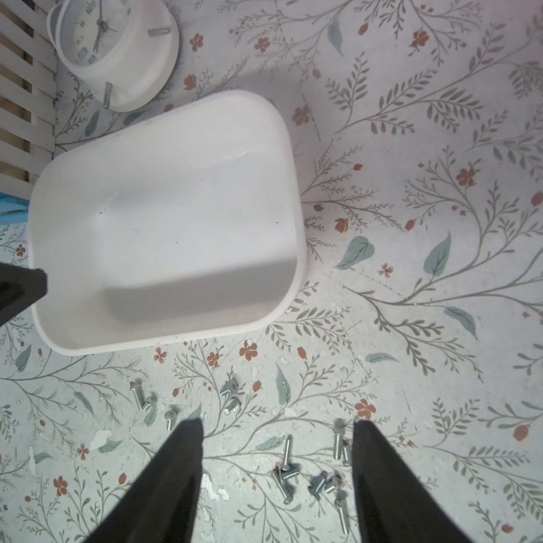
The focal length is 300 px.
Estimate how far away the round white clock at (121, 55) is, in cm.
28.5
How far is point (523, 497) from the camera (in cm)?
20.5
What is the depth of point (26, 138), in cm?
33.2
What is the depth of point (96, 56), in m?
0.290
